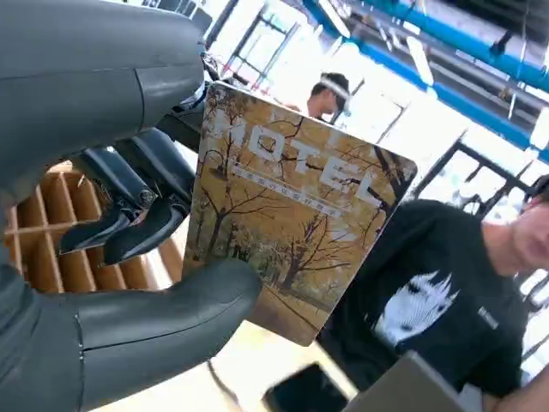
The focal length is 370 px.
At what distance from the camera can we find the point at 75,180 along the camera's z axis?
40.8 cm

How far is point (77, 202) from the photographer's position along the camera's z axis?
39.6cm

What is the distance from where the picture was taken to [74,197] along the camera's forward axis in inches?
15.84

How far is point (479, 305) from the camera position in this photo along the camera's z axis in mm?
721
